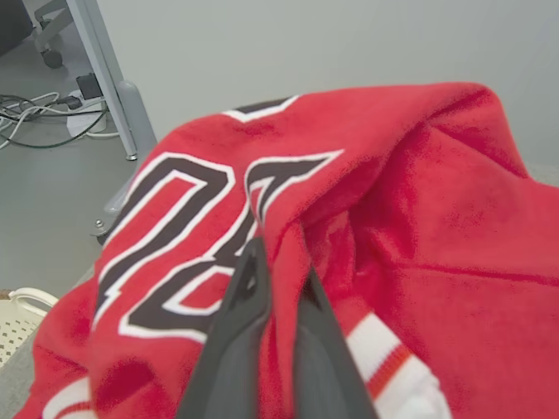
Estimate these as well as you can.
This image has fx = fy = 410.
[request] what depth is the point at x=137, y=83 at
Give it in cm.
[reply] 70.3 cm
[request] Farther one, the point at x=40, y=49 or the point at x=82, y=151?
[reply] The point at x=40, y=49
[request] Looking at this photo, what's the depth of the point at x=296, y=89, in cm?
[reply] 58.8 cm
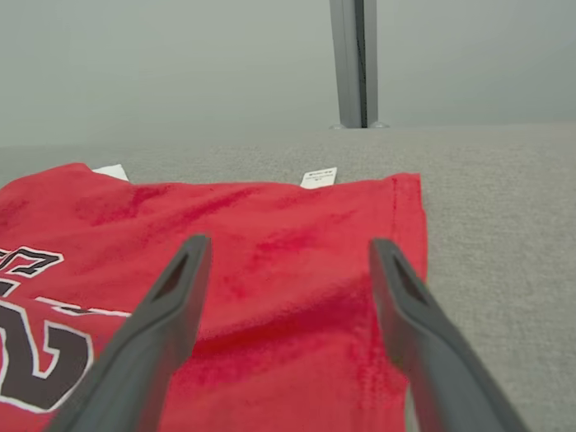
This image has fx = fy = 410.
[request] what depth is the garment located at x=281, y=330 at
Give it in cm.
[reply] 16.1 cm
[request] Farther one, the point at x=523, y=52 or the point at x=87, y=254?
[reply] The point at x=523, y=52
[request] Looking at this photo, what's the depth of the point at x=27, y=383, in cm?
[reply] 17.2 cm
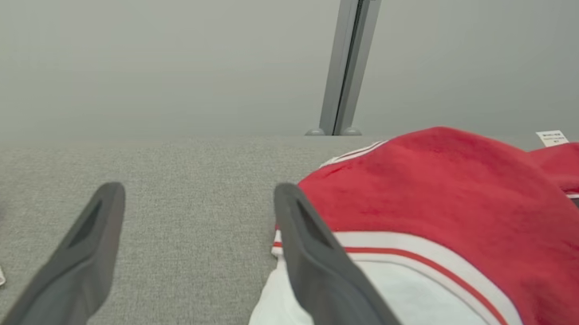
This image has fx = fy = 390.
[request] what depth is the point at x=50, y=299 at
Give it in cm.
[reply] 6.2 cm
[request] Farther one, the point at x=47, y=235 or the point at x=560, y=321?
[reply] The point at x=47, y=235
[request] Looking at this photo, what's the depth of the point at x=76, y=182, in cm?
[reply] 30.6 cm
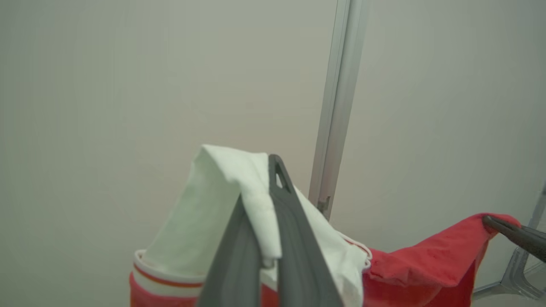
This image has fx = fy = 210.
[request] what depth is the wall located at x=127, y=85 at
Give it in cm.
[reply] 30.0 cm
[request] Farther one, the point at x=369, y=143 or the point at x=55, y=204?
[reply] The point at x=369, y=143
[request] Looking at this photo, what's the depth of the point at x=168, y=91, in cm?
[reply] 31.7 cm
